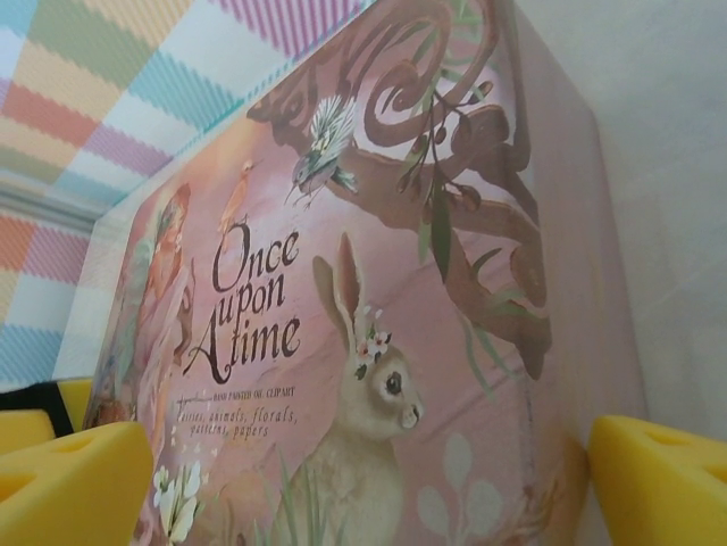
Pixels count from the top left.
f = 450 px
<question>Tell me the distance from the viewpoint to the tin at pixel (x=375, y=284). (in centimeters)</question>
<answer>10 centimeters.</answer>
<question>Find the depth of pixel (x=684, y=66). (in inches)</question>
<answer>6 inches.</answer>
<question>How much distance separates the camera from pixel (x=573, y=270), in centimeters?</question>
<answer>10 centimeters.</answer>
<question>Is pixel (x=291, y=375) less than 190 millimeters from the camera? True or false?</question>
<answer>True.</answer>
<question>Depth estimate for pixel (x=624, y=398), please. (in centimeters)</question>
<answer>11 centimeters.</answer>
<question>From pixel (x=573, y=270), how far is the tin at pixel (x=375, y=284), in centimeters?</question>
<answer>5 centimeters.</answer>
